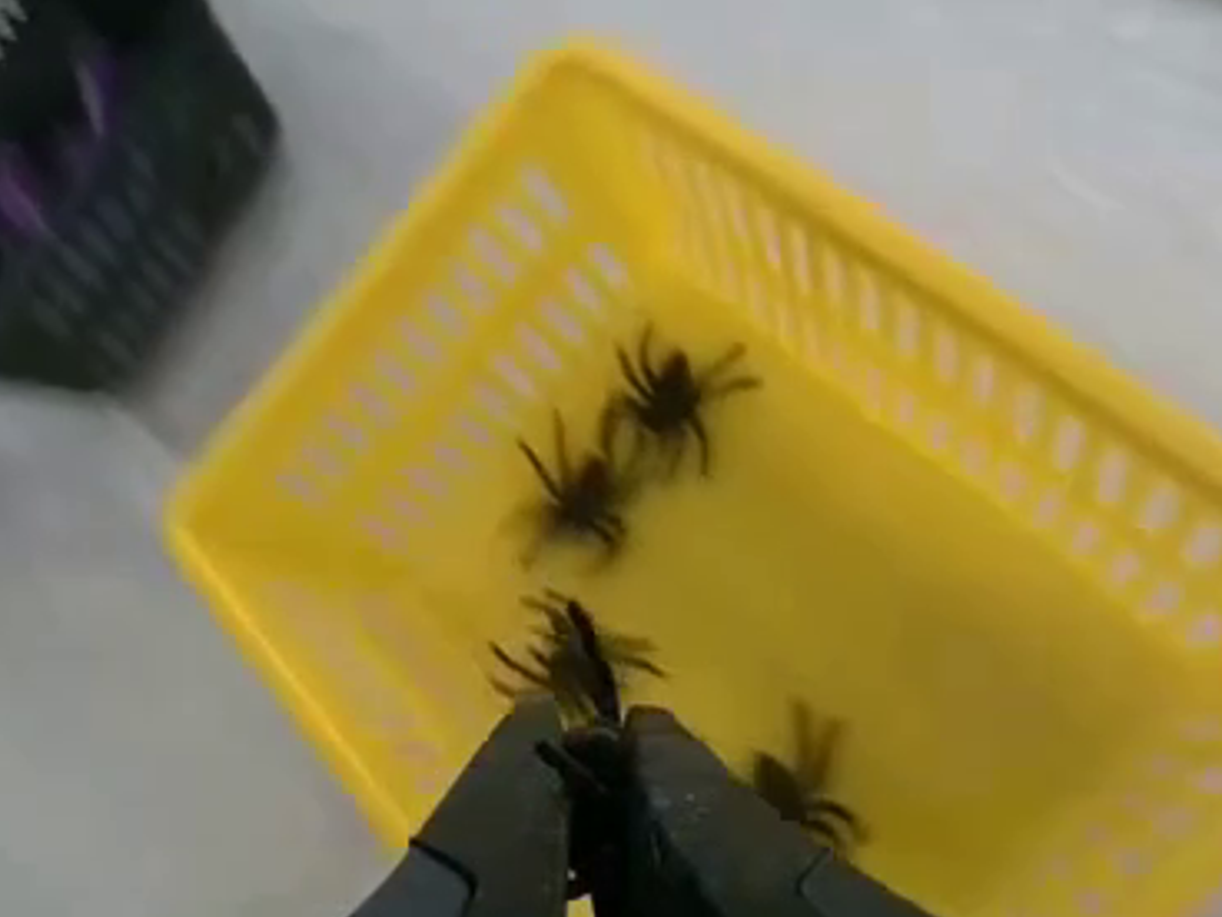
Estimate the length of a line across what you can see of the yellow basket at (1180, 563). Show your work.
Actual size ≈ 15.4 cm
Edges: (315, 317), (1199, 902)
Apparent size = √((1199 - 315)² + (902 - 317)²) = 1060 px
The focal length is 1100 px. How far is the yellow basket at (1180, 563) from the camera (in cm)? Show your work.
Depth = focal length · actual size / apparent size = 1100 · 15.4 / 1060 = 16.0 cm
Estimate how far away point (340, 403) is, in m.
0.198
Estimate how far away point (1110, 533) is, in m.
0.158
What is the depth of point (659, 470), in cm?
21.3
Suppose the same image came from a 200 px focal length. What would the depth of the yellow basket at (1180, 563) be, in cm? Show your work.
Depth = focal length · actual size / apparent size = 200 · 15.4 / 1060 = 2.9 cm
